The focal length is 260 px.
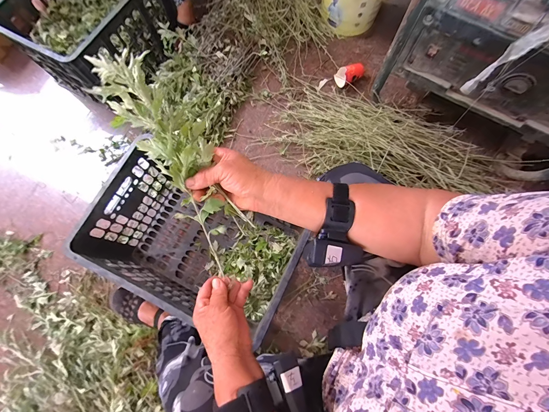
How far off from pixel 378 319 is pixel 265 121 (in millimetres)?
843

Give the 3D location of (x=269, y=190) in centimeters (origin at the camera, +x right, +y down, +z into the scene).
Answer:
(-0.7, -2.0, 32.7)

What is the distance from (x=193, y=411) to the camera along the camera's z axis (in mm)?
346

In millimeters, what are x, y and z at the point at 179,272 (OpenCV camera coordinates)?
(-296, 209, 817)

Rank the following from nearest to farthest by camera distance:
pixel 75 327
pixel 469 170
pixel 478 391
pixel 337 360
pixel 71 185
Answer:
1. pixel 478 391
2. pixel 337 360
3. pixel 75 327
4. pixel 469 170
5. pixel 71 185

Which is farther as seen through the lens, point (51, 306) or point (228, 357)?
point (51, 306)

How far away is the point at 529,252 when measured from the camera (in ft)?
0.692

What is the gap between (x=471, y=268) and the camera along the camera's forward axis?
0.802 feet

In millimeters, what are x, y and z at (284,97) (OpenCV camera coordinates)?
(39, -424, 1019)

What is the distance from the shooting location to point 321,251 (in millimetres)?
317

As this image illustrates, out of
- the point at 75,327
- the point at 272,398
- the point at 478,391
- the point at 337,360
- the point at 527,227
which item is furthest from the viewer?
the point at 75,327

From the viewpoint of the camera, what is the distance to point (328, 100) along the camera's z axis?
3.157 ft

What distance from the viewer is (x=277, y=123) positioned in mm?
978

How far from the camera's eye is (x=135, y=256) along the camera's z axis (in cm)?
83.1

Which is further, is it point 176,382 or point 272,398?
point 176,382

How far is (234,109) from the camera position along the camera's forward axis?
3.287 ft

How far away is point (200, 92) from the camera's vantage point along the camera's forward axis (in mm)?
938

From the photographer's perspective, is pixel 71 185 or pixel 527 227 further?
pixel 71 185

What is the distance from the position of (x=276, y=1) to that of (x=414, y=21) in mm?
751

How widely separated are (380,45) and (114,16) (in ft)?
3.363

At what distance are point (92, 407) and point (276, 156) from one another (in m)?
0.856

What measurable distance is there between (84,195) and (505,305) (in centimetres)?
113.3

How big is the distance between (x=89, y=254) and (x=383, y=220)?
649 mm
